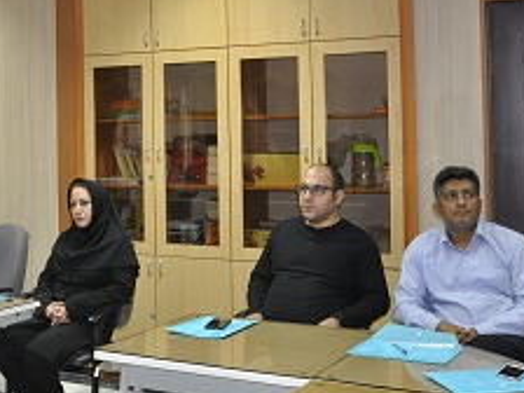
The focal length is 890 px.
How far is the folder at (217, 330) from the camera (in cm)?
352.1
